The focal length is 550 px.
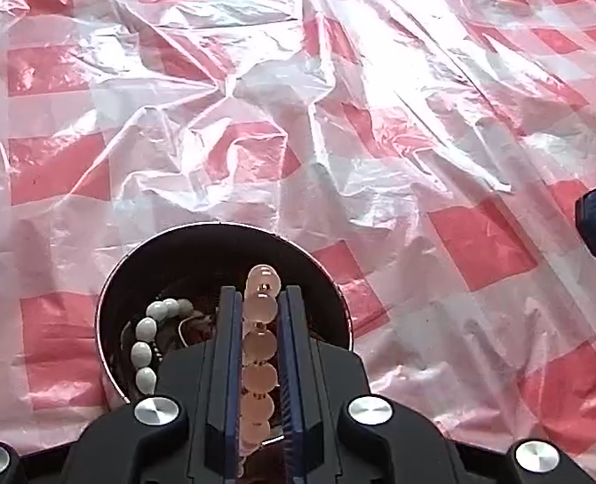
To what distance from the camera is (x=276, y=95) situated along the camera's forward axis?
365 millimetres

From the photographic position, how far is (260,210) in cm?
29.9

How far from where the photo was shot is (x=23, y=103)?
12.07 inches

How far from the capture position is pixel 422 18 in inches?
19.52

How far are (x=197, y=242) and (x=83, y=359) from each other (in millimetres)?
71

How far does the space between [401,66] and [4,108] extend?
12.00 inches

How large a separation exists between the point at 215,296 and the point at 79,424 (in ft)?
0.266

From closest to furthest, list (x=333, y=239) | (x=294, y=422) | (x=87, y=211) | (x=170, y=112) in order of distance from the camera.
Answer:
(x=294, y=422), (x=87, y=211), (x=333, y=239), (x=170, y=112)

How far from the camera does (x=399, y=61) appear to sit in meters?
0.432

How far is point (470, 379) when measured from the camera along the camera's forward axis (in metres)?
0.253

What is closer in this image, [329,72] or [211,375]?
[211,375]

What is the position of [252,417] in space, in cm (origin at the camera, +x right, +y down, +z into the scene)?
(-1.0, 4.0, 11.9)

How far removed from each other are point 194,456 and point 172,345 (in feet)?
0.454

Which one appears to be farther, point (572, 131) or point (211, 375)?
point (572, 131)

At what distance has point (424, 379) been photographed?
249 millimetres

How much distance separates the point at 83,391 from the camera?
0.209 metres

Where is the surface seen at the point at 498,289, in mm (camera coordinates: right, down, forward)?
(111, 29, 289)

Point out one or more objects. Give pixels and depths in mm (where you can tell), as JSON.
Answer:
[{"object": "pale pink bead bracelet", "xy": [260, 353]}, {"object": "round metal tin", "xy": [131, 299], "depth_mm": 210}, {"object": "white bead bracelet", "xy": [145, 344]}]
